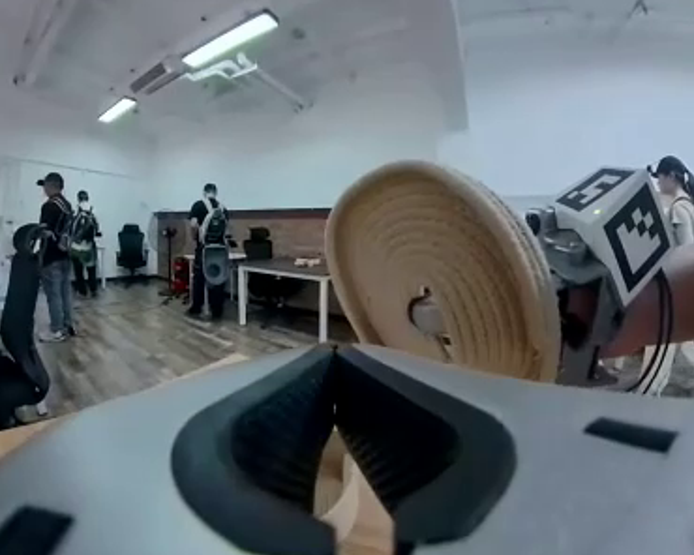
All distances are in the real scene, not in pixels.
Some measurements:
1. I'm wondering how far point column 145, row 25 is from point column 477, row 100.
Point column 145, row 25 lies at a distance from point column 477, row 100 of about 377 cm.
2. which one is more distant point column 104, row 235 or point column 145, row 25
Of point column 104, row 235 and point column 145, row 25, the more remote from the camera is point column 104, row 235.
3. How far are point column 186, row 210 and point column 165, row 379 from each other?
A straight line from point column 186, row 210 to point column 165, row 379 would be 340 cm long.
4. Find the depth of point column 90, row 124.
Point column 90, row 124 lies at roughly 349 cm from the camera.
5. Say whether point column 186, row 210 is located less than 1000 cm from the camera that shot this. (yes/no)
yes
6. How far away does point column 165, row 379 sit from the point where this was shot?
Along the camera's viewing axis, point column 165, row 379 is 196 cm out.
7. Find the distance between point column 338, row 135 and the camera.
By my estimate, point column 338, row 135 is 312 cm from the camera.
8. Please compute the straight-line distance between point column 90, row 124 and point column 338, row 135.
The estimated distance from point column 338, row 135 to point column 90, row 124 is 469 cm.
